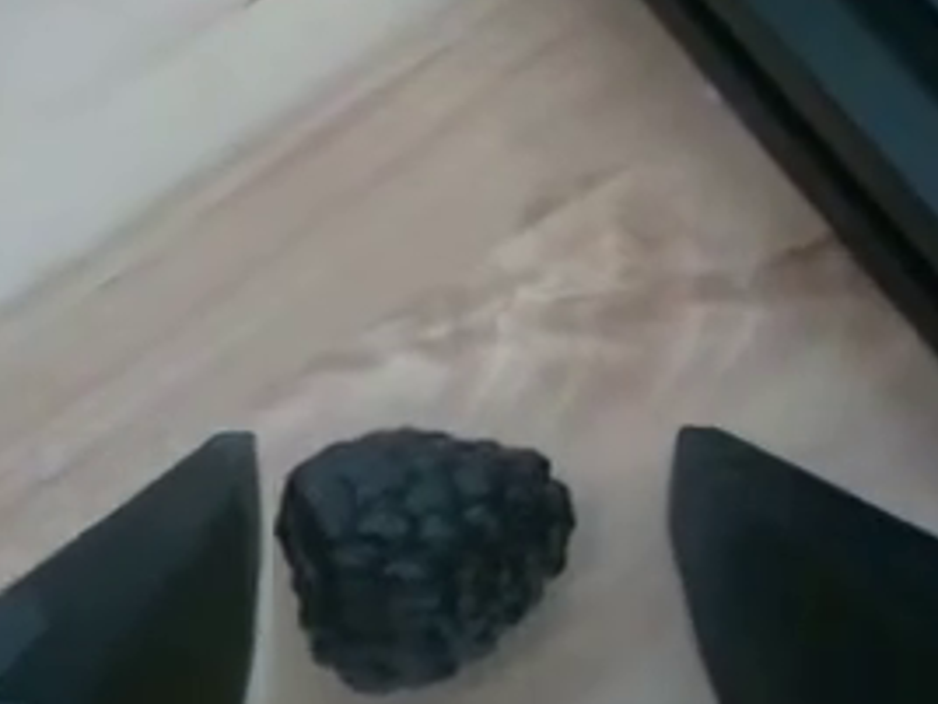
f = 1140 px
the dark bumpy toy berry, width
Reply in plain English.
0.026 m or so.
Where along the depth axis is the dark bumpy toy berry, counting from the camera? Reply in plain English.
Depth: 0.101 m.
